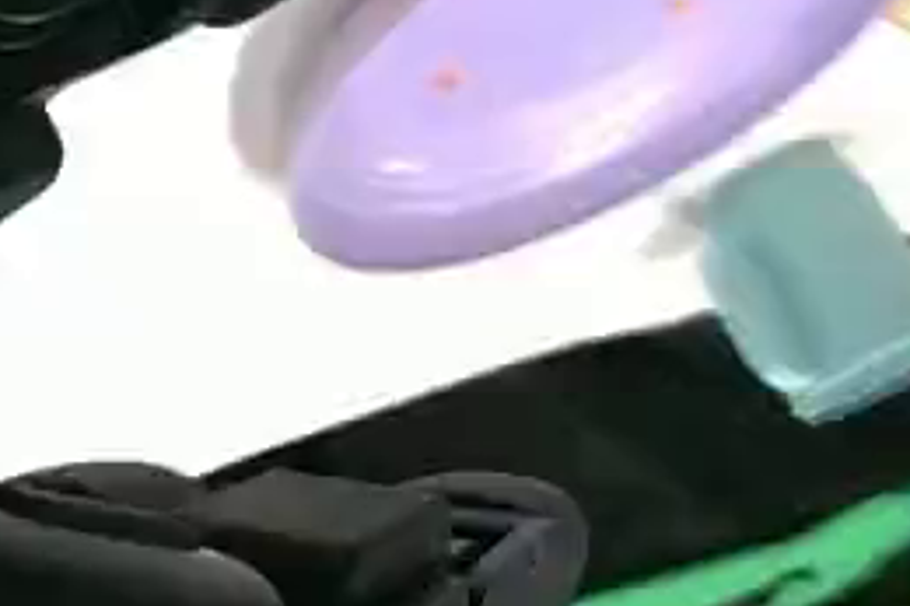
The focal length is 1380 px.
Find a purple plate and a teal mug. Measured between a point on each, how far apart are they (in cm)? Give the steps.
Purple plate: at (614, 19), depth ≈ 39.7 cm
Teal mug: at (817, 285), depth ≈ 55.0 cm
Gap across the image ≈ 13.8 cm
Depth gap = 55.0 − 39.7 = 15.3 cm
Distance = √(gap across the image² + depth gap²) = √(13.8² + 15.3²) = 20.6 cm
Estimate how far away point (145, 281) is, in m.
0.426
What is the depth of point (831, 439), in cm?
102.2
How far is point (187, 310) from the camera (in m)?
0.457
